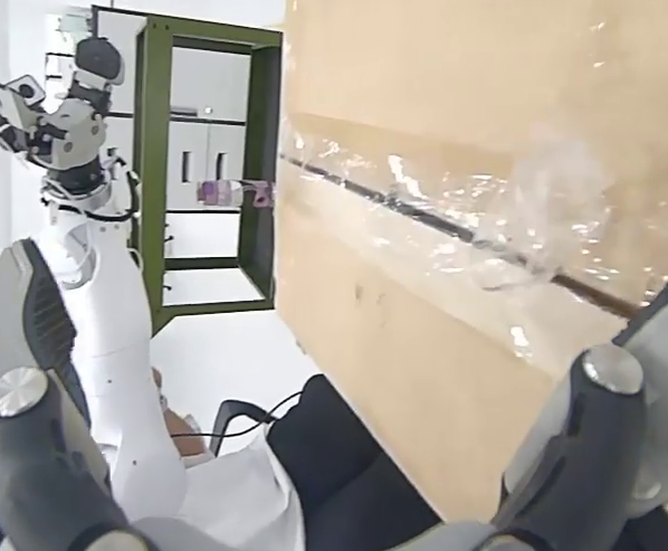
Prompt: What's the camera depth reading for the point at [126, 282]? Answer in cm.
Response: 61.0

Prompt: need distance the box at [551, 10] to the point at [174, 294]
Answer in cm.
Response: 127.3

Prompt: Farther one, the point at [20, 12] or the box at [551, 10]?
Response: point at [20, 12]

Prompt: Estimate how far from the lens the point at [509, 154] is. Answer in cm.
Response: 16.6

